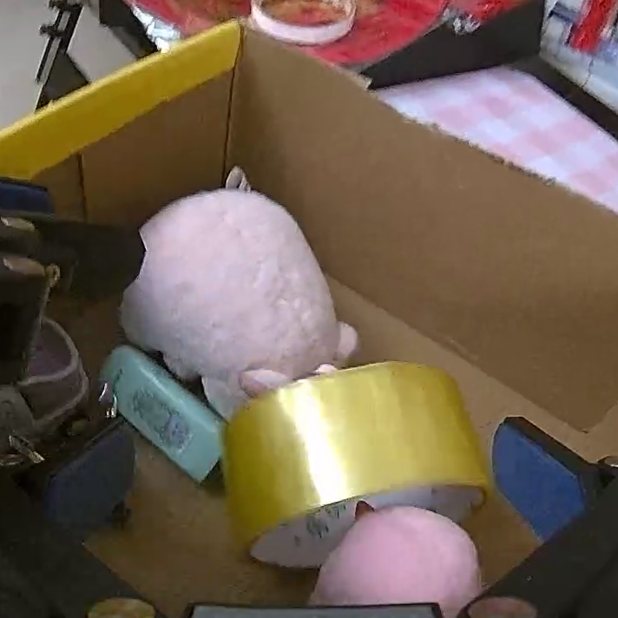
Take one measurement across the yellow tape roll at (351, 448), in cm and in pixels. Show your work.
Real size ≈ 8.3 cm
Edges: (227, 501), (470, 421)
Apparent size = sqrt((470 - 227)^2 + (501 - 421)^2) = 256 px
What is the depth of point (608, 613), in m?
0.053
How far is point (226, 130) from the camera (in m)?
0.311
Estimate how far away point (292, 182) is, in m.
0.311
